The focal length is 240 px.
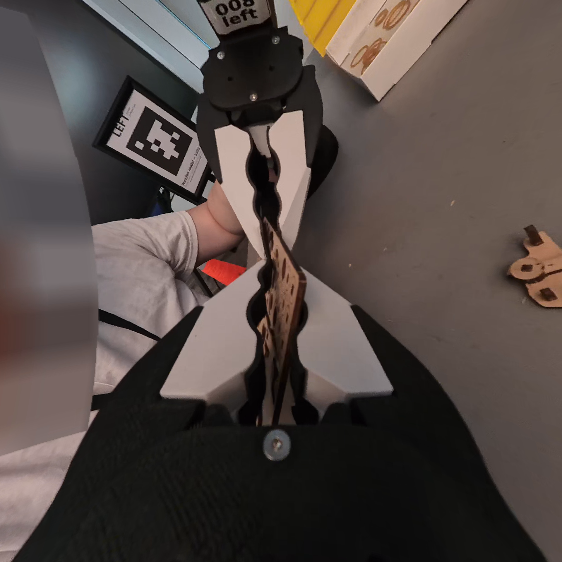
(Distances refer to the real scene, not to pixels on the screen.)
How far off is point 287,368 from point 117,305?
0.322 metres

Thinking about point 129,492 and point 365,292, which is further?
point 365,292

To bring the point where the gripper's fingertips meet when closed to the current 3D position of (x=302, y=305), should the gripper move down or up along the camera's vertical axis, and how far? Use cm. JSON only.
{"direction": "down", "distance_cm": 2.3}

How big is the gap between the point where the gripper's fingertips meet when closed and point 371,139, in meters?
0.185

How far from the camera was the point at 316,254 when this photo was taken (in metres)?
0.247

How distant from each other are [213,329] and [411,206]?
168mm

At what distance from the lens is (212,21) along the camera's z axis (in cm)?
15.5

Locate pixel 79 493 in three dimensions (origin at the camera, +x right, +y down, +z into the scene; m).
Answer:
(-0.040, 0.042, 0.047)

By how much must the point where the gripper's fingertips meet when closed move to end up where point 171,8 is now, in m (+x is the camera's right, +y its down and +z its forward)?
(-0.894, -2.218, 1.778)

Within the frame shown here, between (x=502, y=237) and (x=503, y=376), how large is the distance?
0.070 metres

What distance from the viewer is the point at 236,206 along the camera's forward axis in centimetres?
16.8

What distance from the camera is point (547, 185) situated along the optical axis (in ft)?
0.383

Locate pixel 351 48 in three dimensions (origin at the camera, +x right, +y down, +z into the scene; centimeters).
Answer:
(10.5, -34.6, 35.0)

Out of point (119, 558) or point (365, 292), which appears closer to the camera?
point (119, 558)

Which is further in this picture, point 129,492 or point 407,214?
point 407,214

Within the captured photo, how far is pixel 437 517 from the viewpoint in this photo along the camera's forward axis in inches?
1.61

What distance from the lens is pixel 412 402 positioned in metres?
0.062

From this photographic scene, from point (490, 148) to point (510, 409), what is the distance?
14.6 centimetres

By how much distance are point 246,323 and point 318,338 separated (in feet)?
0.087

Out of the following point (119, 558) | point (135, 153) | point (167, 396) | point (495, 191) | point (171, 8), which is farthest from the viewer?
point (171, 8)

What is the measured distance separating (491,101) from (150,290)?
0.407m

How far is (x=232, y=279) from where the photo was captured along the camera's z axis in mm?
1985

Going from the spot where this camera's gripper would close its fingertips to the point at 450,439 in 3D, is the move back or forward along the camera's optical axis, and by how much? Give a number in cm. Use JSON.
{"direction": "back", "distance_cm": 9.9}

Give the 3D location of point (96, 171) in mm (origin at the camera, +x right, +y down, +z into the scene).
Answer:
(-1002, -593, 1278)

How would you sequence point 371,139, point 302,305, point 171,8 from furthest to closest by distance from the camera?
point 171,8 → point 371,139 → point 302,305

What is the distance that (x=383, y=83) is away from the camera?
240mm

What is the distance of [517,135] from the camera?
13.5cm
